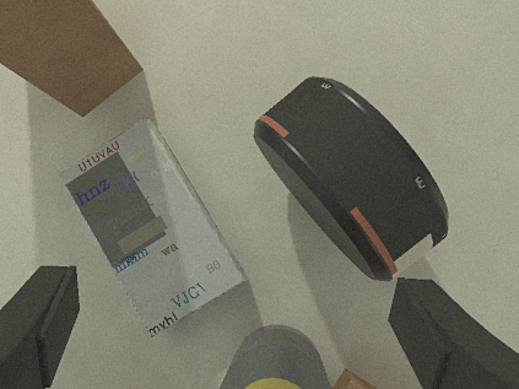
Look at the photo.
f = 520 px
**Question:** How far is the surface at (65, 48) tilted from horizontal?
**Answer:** about 90 degrees

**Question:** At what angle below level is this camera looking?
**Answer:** about 83 degrees

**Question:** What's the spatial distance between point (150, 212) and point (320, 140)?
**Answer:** about 9.9 cm

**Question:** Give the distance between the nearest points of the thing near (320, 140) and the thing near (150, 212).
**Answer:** about 3.7 cm

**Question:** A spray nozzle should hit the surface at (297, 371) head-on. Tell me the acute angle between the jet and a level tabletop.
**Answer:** about 25 degrees

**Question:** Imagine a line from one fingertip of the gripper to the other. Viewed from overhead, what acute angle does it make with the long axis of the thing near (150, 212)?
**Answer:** about 57 degrees

